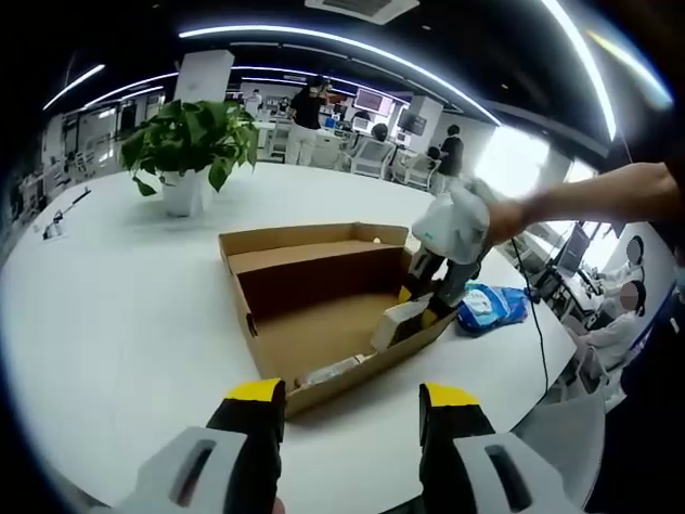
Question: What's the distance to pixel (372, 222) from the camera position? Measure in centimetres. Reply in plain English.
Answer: The z-distance from the camera to pixel (372, 222) is 67.8 centimetres.

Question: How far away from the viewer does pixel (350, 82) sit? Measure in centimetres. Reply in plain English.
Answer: By my estimate, pixel (350, 82) is 464.2 centimetres from the camera.

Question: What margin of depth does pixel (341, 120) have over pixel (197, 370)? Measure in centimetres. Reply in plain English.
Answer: From the viewpoint, pixel (341, 120) is farther than pixel (197, 370) by approximately 470.4 centimetres.

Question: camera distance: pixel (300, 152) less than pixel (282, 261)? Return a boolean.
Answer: false

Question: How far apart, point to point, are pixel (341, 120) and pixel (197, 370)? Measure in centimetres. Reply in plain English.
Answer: Pixel (341, 120) and pixel (197, 370) are 586.5 centimetres apart.

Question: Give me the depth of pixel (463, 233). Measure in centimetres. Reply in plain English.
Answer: The photo places pixel (463, 233) at a depth of 20.6 centimetres.

